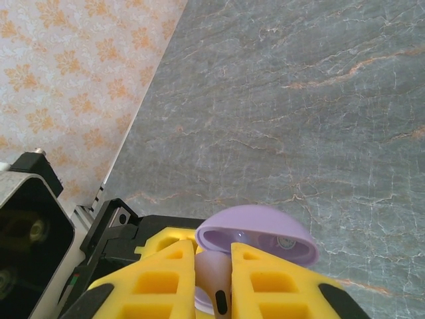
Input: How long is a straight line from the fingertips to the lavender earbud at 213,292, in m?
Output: Approximately 0.019 metres.
